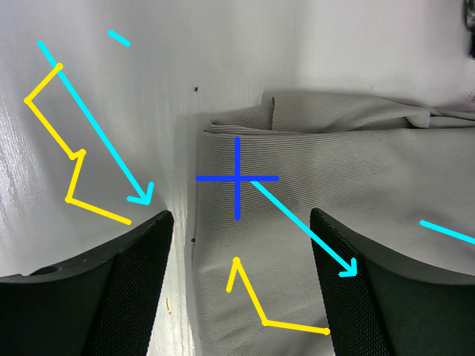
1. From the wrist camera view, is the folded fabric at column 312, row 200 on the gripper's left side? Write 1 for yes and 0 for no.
0
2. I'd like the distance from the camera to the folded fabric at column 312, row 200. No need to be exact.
7 inches.
